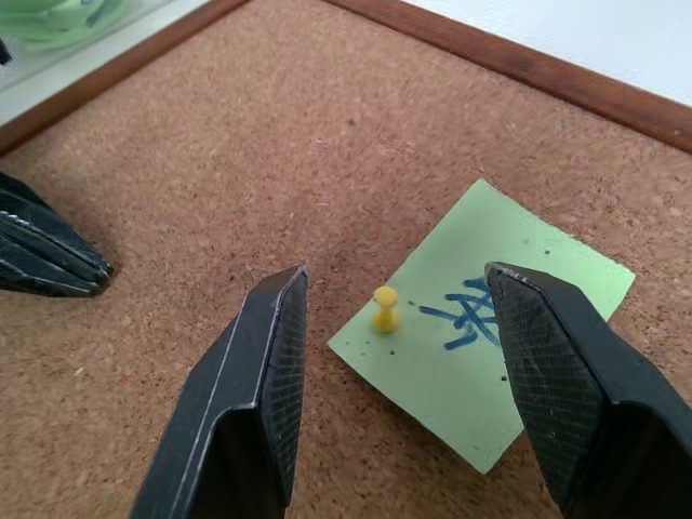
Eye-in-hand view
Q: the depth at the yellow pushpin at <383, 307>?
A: 11.5 centimeters
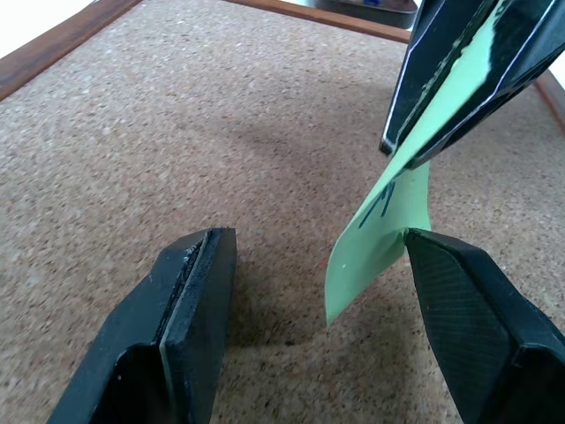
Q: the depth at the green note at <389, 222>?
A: 10.1 centimeters
